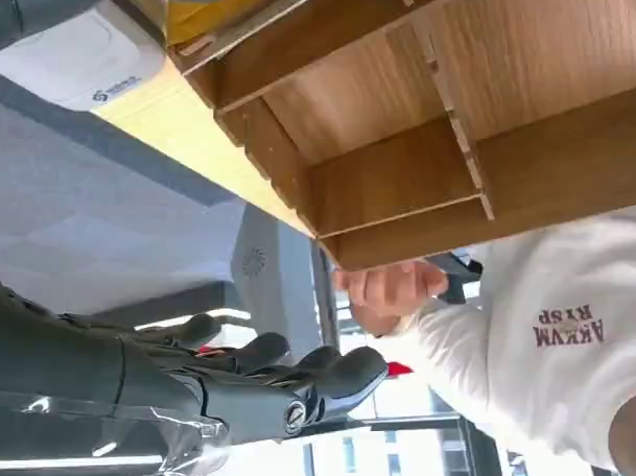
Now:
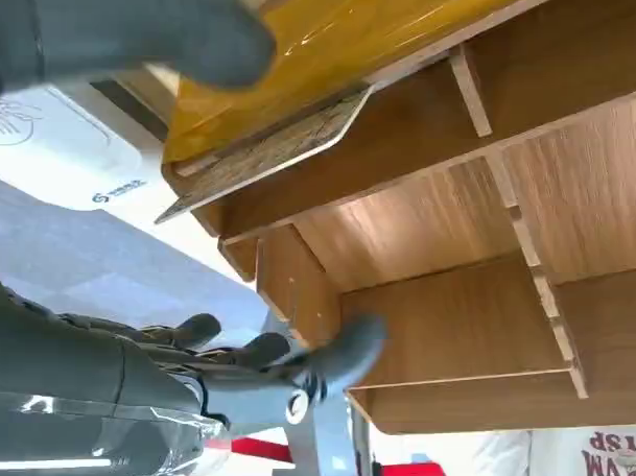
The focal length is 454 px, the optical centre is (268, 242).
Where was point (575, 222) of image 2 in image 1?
[486, 86]
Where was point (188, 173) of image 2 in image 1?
[188, 53]
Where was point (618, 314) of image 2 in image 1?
[518, 157]
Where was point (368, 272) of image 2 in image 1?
[330, 145]
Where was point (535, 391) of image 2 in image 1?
[459, 222]
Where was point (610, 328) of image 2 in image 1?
[512, 168]
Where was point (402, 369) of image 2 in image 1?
[361, 215]
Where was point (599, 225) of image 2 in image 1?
[504, 87]
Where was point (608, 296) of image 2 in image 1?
[512, 145]
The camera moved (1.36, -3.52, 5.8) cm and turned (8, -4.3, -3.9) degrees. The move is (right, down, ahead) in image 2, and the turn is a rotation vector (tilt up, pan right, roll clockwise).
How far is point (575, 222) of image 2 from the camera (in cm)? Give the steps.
Same point in image 1: (486, 86)
Lens distortion: small
Corrected for the turn = (486, 86) rotated by (-8, 4.3, 3.9) degrees = (529, 165)
Disparity in y = 165 − 222 = -57 px
Pixels from centre = 165 − 242 = -77 px
Depth = (focal length × move down − pixels from centre × move ahead) ÷ disparity = (454 × (-3.52) − (-77) × 5.8) ÷ (-57) = (-1598.08 − (-446.6)) ÷ (-57) = -1151.48 ÷ (-57) = 20.2 cm
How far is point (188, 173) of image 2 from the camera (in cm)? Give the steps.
Same point in image 1: (188, 53)
Lens distortion: small
Corrected for the turn = (188, 53) rotated by (-8, 4.3, 3.9) degrees = (236, 122)
Disparity in y = 122 − 173 = -51 px
Pixels from centre = 122 − 242 = -120 px
Depth = (focal length × move down − pixels from centre × move ahead) ÷ disparity = (454 × (-3.52) − (-120) × 5.8) ÷ (-51) = (-1598.08 − (-696)) ÷ (-51) = -902.08 ÷ (-51) = 17.7 cm
